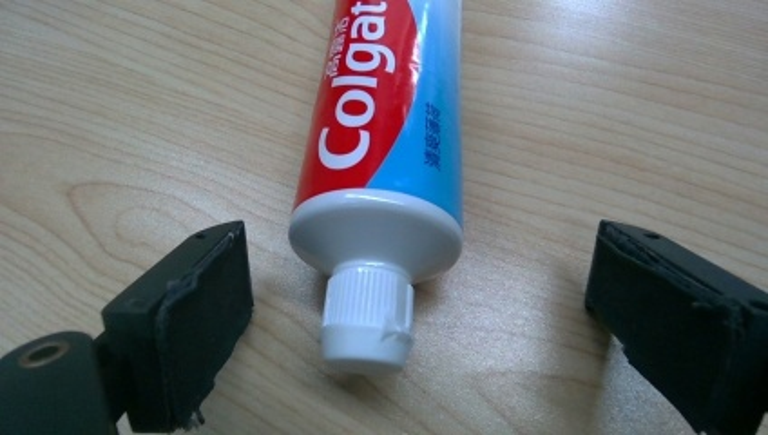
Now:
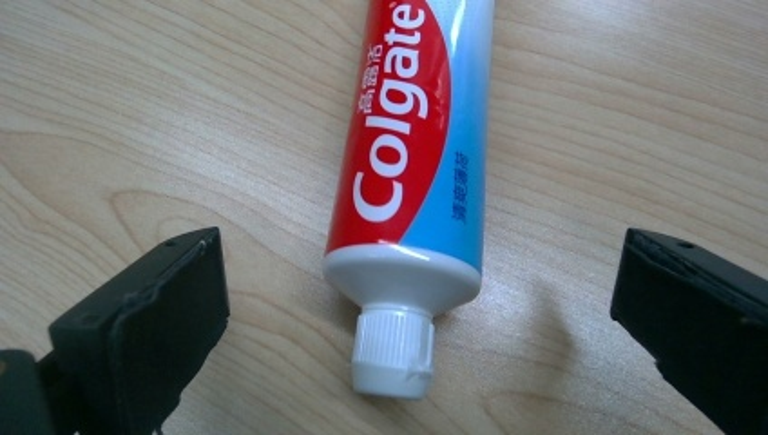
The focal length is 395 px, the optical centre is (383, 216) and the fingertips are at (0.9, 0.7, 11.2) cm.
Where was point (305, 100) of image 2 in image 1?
[276, 89]
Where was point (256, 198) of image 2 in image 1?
[222, 183]
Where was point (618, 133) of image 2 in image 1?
[597, 106]
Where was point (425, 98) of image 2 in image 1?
[391, 55]
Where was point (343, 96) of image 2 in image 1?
[313, 84]
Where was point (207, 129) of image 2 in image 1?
[174, 121]
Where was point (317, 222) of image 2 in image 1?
[286, 202]
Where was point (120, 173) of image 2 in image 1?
[79, 165]
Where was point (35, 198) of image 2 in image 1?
out of view
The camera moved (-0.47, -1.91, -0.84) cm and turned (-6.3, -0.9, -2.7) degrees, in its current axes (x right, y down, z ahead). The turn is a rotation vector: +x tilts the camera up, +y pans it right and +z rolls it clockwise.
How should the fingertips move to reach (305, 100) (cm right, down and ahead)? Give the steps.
Match in image 1: (276, 89)
Lens distortion: small
With the camera's turn undone = (276, 89) rotated by (6.3, 0.9, 2.7) degrees = (285, 35)
Disparity in y = 35 - 100 = -65 px
Pixels from centre = 35 - 216 = -181 px
Depth = (focal length · move down - pixels from centre · move ahead) / disparity = (395 · (-1.91) - (-181) · (-0.84)) / (-65) = (-754.45 - 152.04) / (-65) = -906.49 / (-65) = 13.9 cm
Right of the camera = (x - centre x) · depth / focal length = (305 - 383) · 13.9 / 395 = -2.7 cm
Down from the camera = (y - centre y) · depth / focal length = (100 - 216) · 13.9 / 395 = -4.1 cm
Offset = (right, down, depth) - fingertips = (-2.7, -4.1, 13.9) - (0.9, 0.7, 11.2) = (-3.6, -4.8, 2.7) cm
If I closed now, would that point be between the fingertips? no
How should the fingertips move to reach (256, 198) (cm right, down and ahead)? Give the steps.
Match in image 1: (222, 183)
Lens distortion: small
With the camera's turn undone = (222, 183) rotated by (6.3, 0.9, 2.7) degrees = (229, 132)
Disparity in y = 132 - 198 = -66 px
Pixels from centre = 132 - 216 = -84 px
Depth = (focal length · move down - pixels from centre · move ahead) / disparity = (395 · (-1.91) - (-84) · (-0.84)) / (-66) = (-754.45 - 70.56) / (-66) = -825.01 / (-66) = 12.5 cm
Right of the camera = (x - centre x) · depth / focal length = (256 - 383) · 12.5 / 395 = -4.0 cm
Down from the camera = (y - centre y) · depth / focal length = (198 - 216) · 12.5 / 395 = -0.6 cm
Offset = (right, down, depth) - fingertips = (-4.0, -0.6, 12.5) - (0.9, 0.7, 11.2) = (-4.9, -1.3, 1.3) cm
If I closed now, would that point be between the fingertips? no
